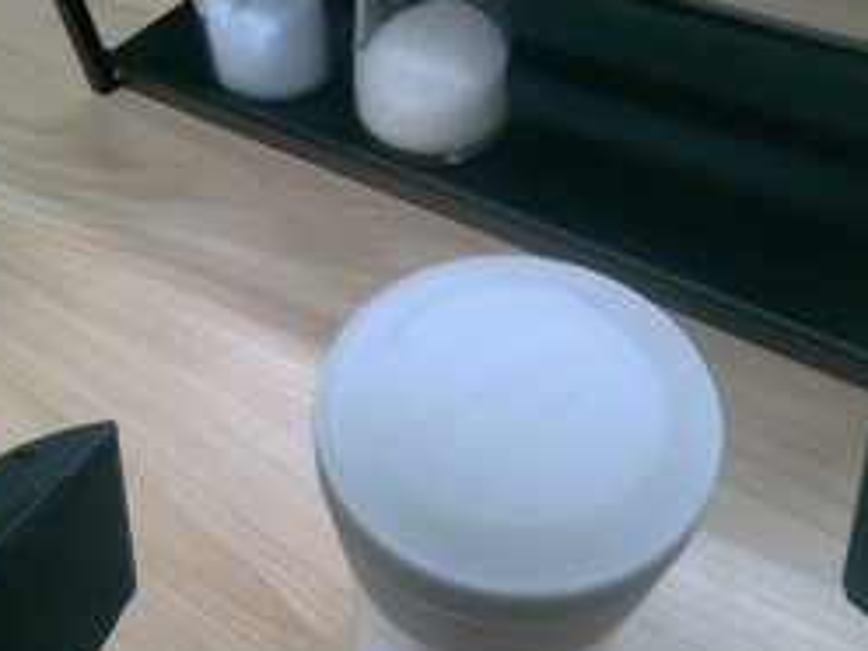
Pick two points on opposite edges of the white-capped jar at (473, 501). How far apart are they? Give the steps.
Real size ≈ 4.9 cm
Opposite edges: (314, 414), (645, 596)
Size in pixels = √((645 − 314)² + (596 − 414)²) = 378 px
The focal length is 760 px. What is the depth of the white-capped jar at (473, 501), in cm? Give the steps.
Depth = focal length × real size / size in pixels = 760 × 4.9 / 378 = 9.9 cm
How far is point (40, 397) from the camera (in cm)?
26.8
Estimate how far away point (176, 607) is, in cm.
22.2
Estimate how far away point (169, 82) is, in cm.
35.6
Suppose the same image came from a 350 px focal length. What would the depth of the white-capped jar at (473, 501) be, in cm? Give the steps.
Depth = focal length × real size / size in pixels = 350 × 4.9 / 378 = 4.5 cm
